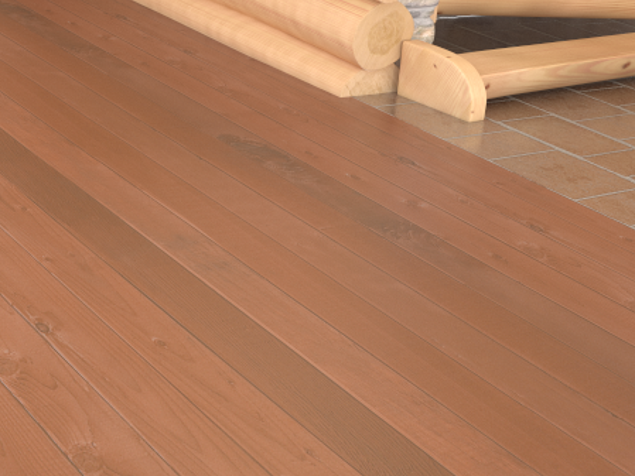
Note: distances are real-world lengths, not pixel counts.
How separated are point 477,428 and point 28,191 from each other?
2071mm

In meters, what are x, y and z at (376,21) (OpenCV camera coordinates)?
(0.28, -1.03, 5.99)

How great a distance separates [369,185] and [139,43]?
2.28 metres

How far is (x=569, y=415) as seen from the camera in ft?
11.0

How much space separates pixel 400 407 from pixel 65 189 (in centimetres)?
183

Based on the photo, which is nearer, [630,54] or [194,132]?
[194,132]

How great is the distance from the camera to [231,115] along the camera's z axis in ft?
18.5

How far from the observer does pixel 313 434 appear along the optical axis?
3.15 meters

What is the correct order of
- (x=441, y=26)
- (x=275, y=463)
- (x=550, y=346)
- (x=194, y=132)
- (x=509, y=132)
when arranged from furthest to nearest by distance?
(x=441, y=26) → (x=509, y=132) → (x=194, y=132) → (x=550, y=346) → (x=275, y=463)

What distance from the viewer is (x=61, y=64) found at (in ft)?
20.3

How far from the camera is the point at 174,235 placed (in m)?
4.29

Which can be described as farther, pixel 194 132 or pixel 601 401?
pixel 194 132

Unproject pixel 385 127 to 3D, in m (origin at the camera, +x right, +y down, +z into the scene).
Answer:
(0.31, -0.50, 5.66)

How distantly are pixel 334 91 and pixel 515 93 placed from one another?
0.92 metres

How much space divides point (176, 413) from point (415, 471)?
24.8 inches

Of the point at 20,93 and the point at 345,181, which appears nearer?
the point at 345,181

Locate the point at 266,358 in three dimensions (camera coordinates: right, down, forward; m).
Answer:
(-0.14, 0.34, 3.51)

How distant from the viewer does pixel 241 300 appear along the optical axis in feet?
12.6

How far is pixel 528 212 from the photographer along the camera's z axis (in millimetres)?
4786

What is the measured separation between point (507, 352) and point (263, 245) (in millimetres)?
1007

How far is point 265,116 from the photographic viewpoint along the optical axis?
566cm

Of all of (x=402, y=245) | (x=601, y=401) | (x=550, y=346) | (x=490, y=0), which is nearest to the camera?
(x=601, y=401)

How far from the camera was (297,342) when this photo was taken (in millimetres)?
3618
